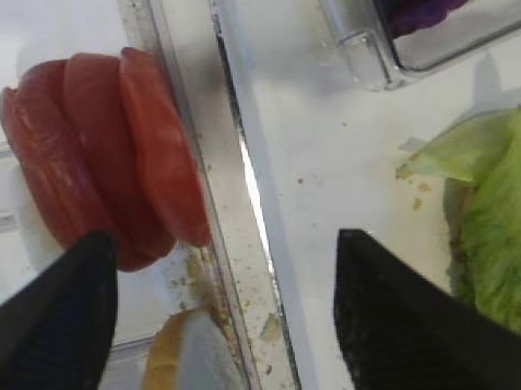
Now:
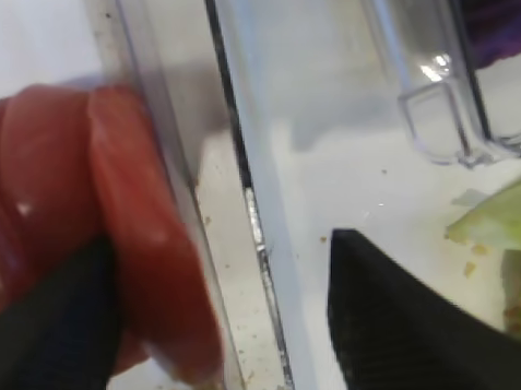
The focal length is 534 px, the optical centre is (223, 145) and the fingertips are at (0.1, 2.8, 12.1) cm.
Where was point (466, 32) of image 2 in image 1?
[382, 4]
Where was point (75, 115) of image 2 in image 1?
[114, 73]
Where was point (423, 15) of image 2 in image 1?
out of view
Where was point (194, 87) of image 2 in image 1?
[197, 60]
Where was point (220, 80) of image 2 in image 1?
[216, 42]
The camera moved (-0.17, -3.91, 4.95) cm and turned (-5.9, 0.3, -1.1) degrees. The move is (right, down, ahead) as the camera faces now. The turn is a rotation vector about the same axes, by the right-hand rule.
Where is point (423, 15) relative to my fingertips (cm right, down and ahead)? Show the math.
Match in image 1: out of view, so can't triangulate
Estimated depth ≈ 14.4 cm
Right of the camera = (x − centre x) × depth ÷ focal length = (423 − 223) × 14.4 ÷ 534 = 5.4 cm
Down from the camera = (y − centre y) × depth ÷ focal length = (15 − 145) × 14.4 ÷ 534 = -3.5 cm
Offset = (right, down, depth) − fingertips = (5.4, -3.5, 14.4) − (0.1, 2.8, 12.1) = (5.3, -6.3, 2.3) cm
Is that point where the fingertips would close? no
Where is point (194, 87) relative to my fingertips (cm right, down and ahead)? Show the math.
Match in image 1: (197, 60)
Lens distortion: small
With the camera's turn undone = (197, 60) rotated by (5.9, -0.3, 1.1) degrees = (196, 2)
Parallax in y = 2 − 87 = -85 px
Pixels from centre = 2 − 145 = -143 px
Depth = (focal length × move down − pixels from centre × move ahead) ÷ parallax = (534 × (-3.91) − (-143) × 4.95) ÷ (-85) = (-2087.94 − (-707.85)) ÷ (-85) = -1380.09 ÷ (-85) = 16.2 cm
Right of the camera = (x − centre x) × depth ÷ focal length = (194 − 223) × 16.2 ÷ 534 = -0.9 cm
Down from the camera = (y − centre y) × depth ÷ focal length = (87 − 145) × 16.2 ÷ 534 = -1.8 cm
Offset = (right, down, depth) − fingertips = (-0.9, -1.8, 16.2) − (0.1, 2.8, 12.1) = (-1.0, -4.6, 4.1) cm
Is that point where the fingertips would close? no
